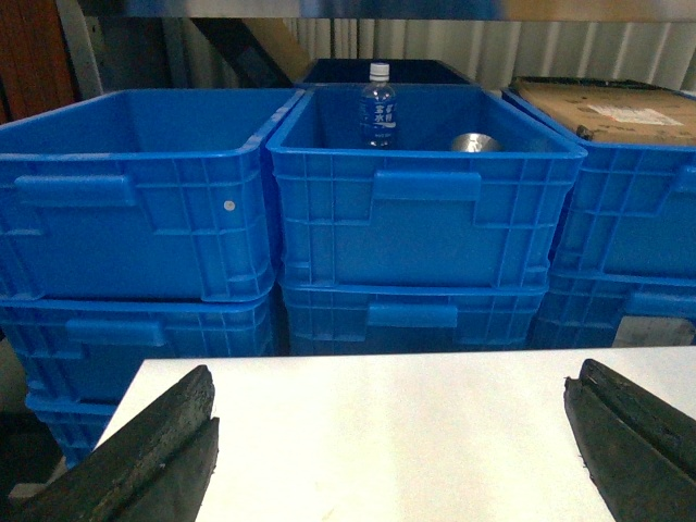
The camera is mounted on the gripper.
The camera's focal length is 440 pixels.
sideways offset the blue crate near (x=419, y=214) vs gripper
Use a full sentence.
Measured left/right from the fingertips, the blue crate near (x=419, y=214) sits 5.6 centimeters right.
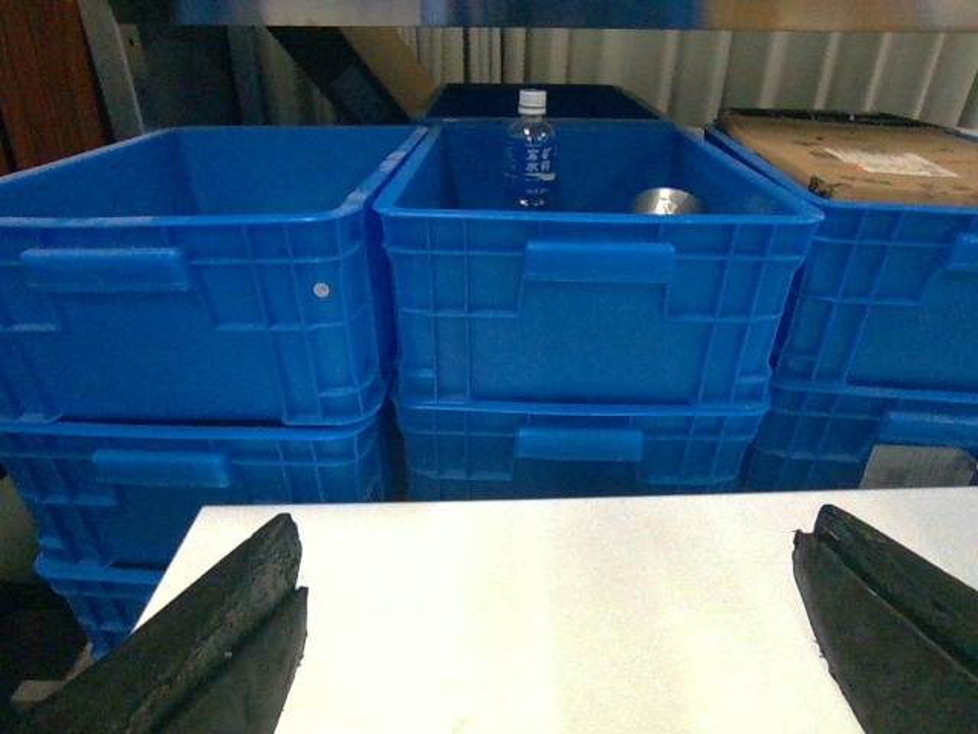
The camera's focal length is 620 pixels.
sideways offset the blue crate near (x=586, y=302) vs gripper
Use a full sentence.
Measured left/right from the fingertips, the blue crate near (x=586, y=302) sits 5.3 centimeters right.
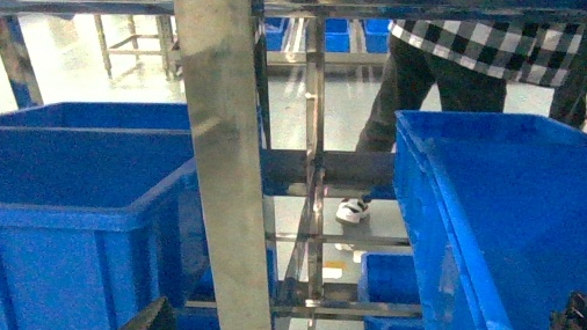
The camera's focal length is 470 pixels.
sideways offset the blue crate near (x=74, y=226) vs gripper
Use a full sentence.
Measured left/right from the fingertips, the blue crate near (x=74, y=226) sits 22.2 centimeters left.
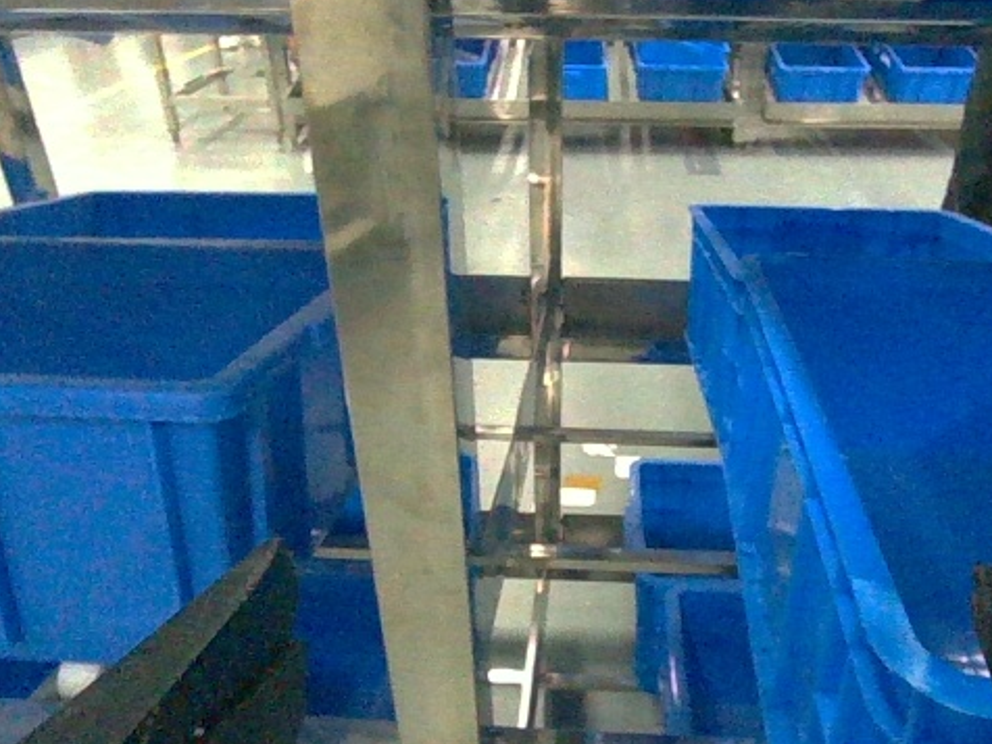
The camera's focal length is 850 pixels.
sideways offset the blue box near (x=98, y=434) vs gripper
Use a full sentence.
Measured left/right from the fingertips, the blue box near (x=98, y=434) sits 23.8 centimeters left.
